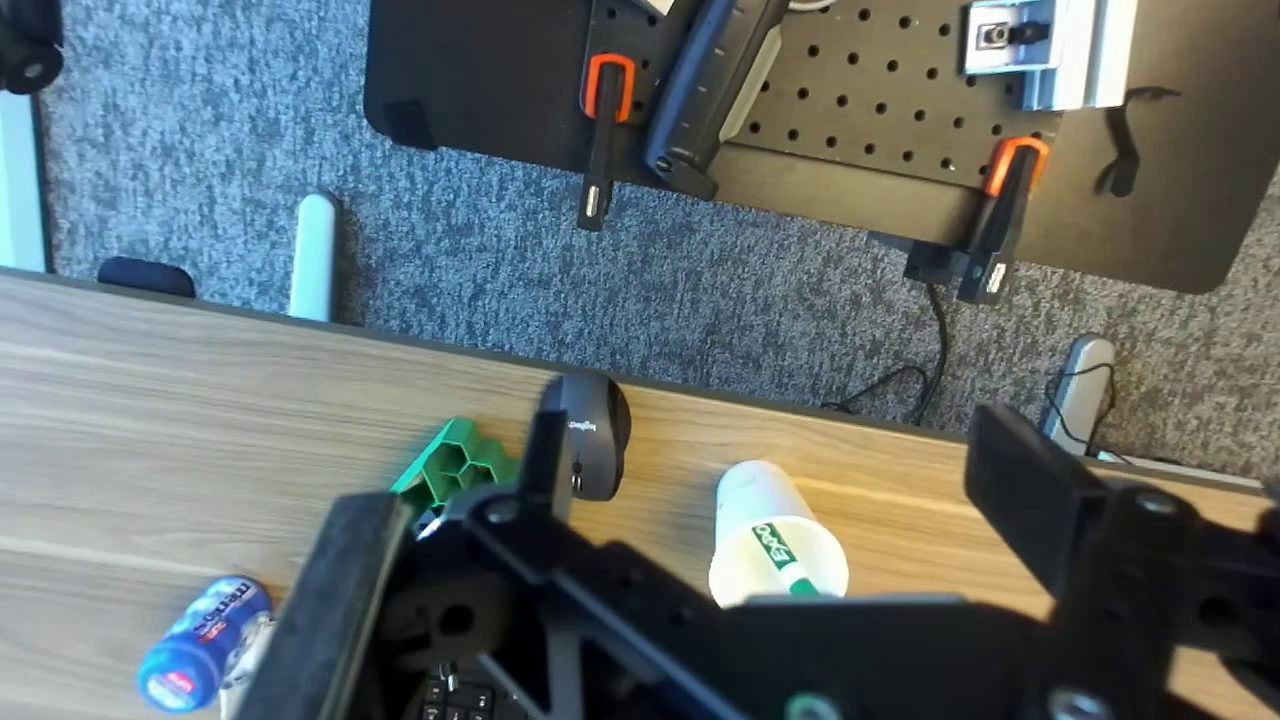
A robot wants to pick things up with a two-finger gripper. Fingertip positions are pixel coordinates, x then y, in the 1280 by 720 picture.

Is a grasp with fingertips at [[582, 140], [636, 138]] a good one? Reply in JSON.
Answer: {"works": true}

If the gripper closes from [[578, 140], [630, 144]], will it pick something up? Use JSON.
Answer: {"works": true}

